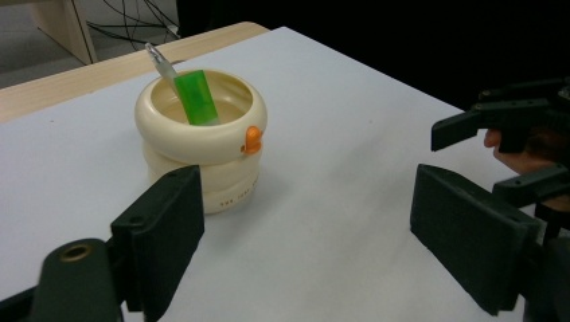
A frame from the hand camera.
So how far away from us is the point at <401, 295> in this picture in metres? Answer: 0.246 meters
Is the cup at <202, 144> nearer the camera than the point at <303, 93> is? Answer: yep
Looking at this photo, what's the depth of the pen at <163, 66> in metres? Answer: 0.225 meters
